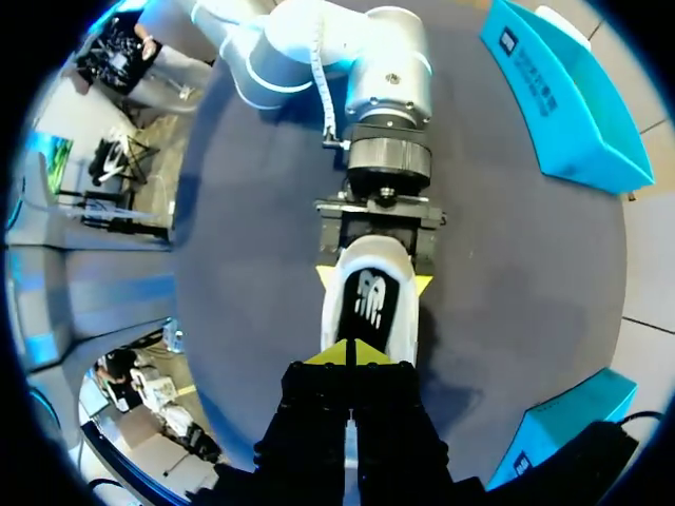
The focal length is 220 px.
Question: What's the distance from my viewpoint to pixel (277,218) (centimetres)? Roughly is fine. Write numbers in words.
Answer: twenty-nine centimetres

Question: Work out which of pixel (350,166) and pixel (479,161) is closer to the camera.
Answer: pixel (350,166)

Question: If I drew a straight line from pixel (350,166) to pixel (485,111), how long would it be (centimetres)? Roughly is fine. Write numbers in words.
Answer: twenty-eight centimetres

